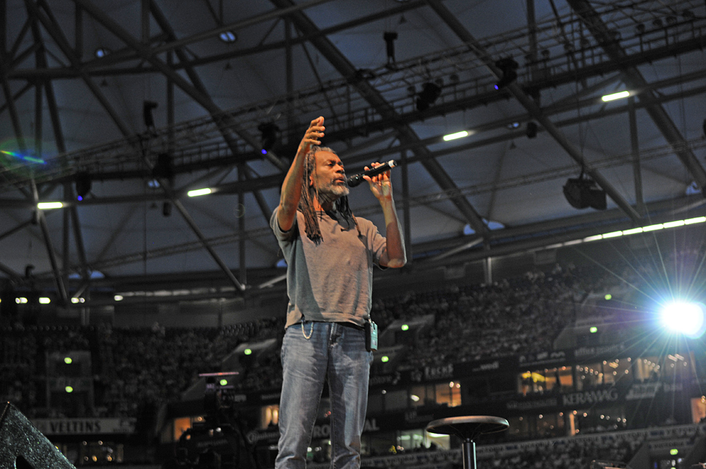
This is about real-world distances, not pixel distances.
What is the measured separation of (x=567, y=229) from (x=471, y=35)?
1236cm

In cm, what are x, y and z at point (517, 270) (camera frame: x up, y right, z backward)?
(-132, 610, -2894)

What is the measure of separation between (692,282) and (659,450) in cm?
670

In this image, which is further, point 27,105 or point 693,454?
point 27,105

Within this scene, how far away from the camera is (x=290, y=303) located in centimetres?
307

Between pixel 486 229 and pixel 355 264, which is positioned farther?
pixel 486 229

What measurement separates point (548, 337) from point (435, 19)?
10.5m

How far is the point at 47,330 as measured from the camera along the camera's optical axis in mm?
28672

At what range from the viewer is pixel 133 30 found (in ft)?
65.3

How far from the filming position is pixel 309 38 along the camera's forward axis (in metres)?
17.9

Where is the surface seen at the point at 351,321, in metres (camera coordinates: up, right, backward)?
(-0.33, -0.01, -2.98)

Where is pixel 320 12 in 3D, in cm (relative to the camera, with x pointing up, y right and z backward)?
(500, -74, -1761)

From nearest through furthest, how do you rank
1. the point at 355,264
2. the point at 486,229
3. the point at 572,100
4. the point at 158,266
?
the point at 355,264 < the point at 572,100 < the point at 486,229 < the point at 158,266

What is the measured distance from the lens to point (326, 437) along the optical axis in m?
23.0

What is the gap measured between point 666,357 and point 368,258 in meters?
18.0

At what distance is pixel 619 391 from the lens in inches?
753

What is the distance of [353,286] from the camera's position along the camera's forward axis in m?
3.05

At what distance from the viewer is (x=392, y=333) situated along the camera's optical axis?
27797mm

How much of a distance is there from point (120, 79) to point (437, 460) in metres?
13.0

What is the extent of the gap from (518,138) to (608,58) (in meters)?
3.91

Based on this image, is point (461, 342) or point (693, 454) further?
point (461, 342)

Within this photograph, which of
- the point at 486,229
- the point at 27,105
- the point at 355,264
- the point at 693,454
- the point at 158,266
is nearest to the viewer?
the point at 355,264

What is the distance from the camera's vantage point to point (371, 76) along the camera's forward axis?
1559cm
